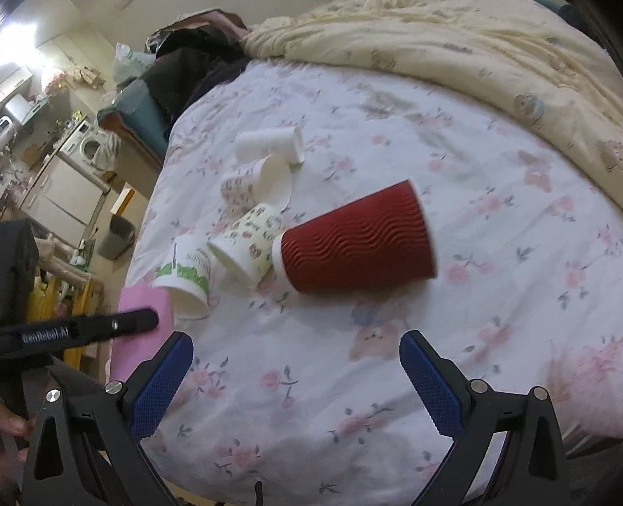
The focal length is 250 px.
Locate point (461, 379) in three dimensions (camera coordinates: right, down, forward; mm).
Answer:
(53, 43, 69)

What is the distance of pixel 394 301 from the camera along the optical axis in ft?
0.702

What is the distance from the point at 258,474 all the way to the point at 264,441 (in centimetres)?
3.5

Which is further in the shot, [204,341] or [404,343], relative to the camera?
[204,341]

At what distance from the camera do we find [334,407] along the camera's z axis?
17.9 cm

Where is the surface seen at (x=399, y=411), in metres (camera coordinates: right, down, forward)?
(0.069, 0.120, 0.157)

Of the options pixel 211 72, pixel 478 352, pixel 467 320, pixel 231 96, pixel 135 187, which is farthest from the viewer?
pixel 135 187

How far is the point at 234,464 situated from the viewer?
0.163 metres

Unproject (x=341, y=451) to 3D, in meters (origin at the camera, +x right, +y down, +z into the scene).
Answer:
(0.026, 0.152, 0.151)

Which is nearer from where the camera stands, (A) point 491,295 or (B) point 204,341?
(A) point 491,295

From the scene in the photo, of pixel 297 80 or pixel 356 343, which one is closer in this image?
pixel 356 343

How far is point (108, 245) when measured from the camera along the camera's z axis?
3.887 feet

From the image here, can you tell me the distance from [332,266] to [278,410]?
0.138 meters

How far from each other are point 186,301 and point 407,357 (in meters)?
0.235

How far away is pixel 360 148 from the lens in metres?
0.329

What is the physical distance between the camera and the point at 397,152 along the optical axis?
304 mm

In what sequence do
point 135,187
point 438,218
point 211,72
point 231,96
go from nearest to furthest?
point 438,218, point 231,96, point 211,72, point 135,187

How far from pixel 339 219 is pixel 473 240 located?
0.458ft

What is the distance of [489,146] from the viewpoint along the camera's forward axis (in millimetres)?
246

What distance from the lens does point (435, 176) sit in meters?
0.266

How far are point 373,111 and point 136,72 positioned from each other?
1112mm

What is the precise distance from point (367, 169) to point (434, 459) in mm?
314

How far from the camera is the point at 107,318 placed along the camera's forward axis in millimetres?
127
